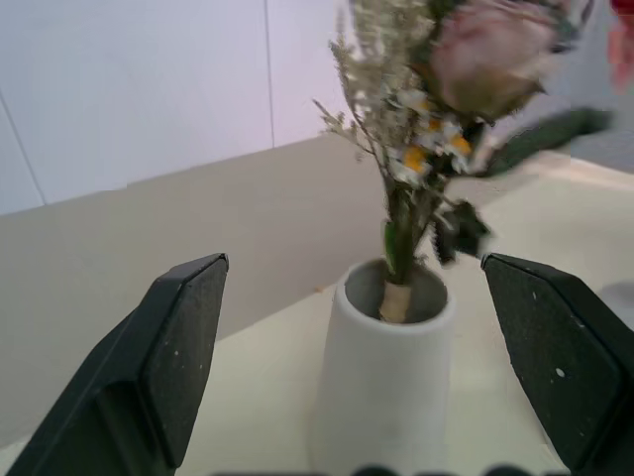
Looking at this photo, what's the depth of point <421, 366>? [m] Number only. 0.18
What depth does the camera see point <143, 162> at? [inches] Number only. 24
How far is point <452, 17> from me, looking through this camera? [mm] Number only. 137
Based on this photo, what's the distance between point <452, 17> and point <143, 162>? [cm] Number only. 58
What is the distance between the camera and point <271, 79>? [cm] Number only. 70
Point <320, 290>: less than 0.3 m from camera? No.
